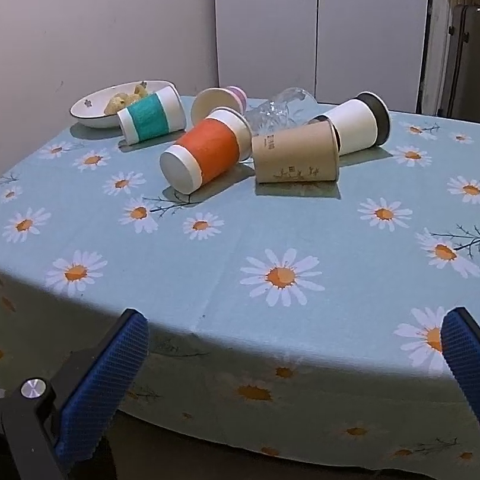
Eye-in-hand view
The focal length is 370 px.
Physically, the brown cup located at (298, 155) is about 89 millimetres in length.
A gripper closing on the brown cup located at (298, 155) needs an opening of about 58 millimetres.
